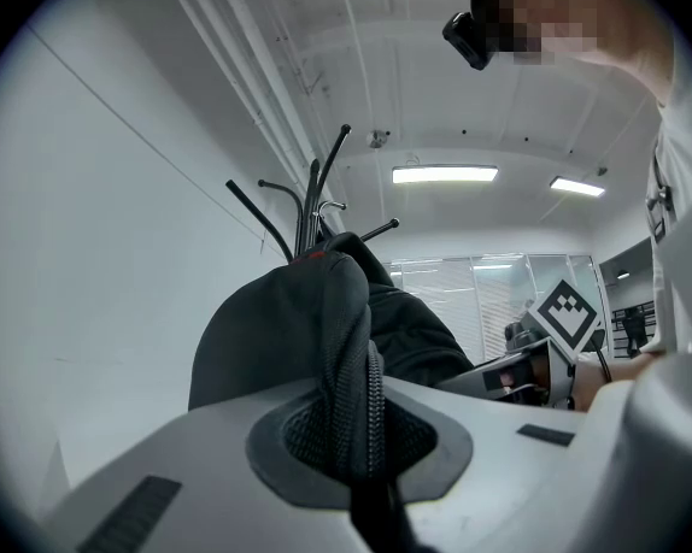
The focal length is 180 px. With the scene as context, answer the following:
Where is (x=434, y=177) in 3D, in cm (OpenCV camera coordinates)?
(92.4, -105.0, 168.7)

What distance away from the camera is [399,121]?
6.046ft

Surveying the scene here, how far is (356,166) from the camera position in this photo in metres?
2.445

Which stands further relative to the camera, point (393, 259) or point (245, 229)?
point (393, 259)

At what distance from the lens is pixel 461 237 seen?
259.6cm

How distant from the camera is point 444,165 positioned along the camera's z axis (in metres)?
1.580

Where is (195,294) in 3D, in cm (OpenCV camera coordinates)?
(-90.8, 9.9, 91.9)

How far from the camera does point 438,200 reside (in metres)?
2.684

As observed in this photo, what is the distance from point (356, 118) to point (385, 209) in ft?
4.613

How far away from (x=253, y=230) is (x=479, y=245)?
3.093m

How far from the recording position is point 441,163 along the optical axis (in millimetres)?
2140

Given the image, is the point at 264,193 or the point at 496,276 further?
the point at 496,276

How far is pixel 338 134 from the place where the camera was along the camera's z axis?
6.826 ft

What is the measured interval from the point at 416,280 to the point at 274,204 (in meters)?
2.142

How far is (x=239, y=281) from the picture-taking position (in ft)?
4.305

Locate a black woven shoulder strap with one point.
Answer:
(347,342)

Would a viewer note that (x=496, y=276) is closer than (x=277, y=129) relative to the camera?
No

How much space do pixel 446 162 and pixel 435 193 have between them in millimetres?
536
